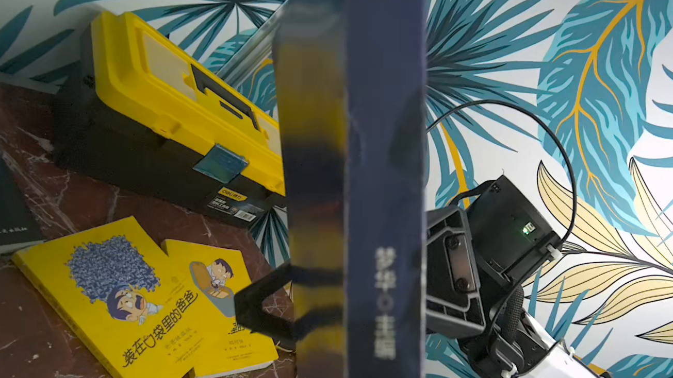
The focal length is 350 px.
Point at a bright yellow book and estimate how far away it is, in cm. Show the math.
Position in the image: (128, 301)
Edges: (71, 235), (188, 370)
Apparent size = √((188 − 71)² + (370 − 235)²) = 179 px
True size ≈ 21.0 cm
Depth = focal length × true size ÷ apparent size = 350 × 21.0 ÷ 179 = 41.1 cm
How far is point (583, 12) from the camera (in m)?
0.623
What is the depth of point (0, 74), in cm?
49.4
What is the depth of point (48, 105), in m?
0.511
